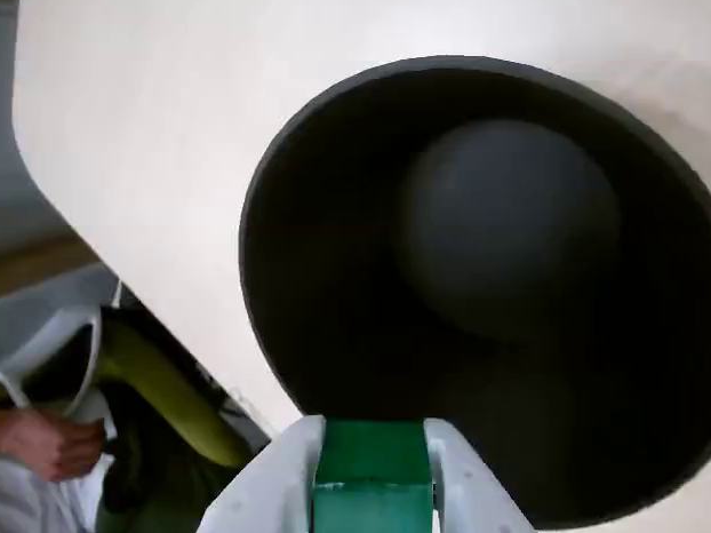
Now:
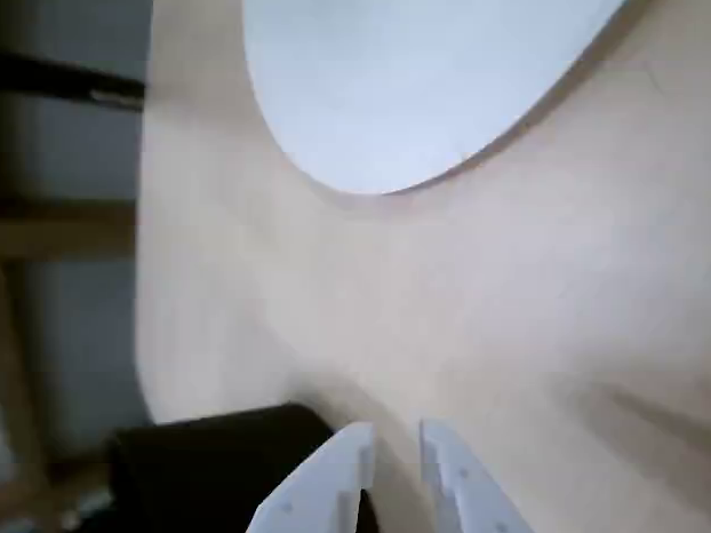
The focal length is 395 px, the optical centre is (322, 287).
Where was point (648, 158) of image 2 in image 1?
out of view
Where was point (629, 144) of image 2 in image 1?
out of view
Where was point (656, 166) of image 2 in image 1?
out of view
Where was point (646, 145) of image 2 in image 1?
out of view
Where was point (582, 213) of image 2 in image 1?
out of view
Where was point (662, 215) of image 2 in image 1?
out of view
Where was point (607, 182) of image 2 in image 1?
out of view
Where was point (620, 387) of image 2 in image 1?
out of view
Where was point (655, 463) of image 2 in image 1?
out of view
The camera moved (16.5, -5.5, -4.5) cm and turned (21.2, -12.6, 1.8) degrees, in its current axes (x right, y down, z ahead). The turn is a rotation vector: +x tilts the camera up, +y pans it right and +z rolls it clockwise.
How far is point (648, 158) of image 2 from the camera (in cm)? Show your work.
Same point in image 1: out of view, so can't triangulate
Estimated depth ≈ 10.2 cm
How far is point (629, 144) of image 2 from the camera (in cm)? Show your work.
Same point in image 1: out of view, so can't triangulate
Estimated depth ≈ 10.4 cm
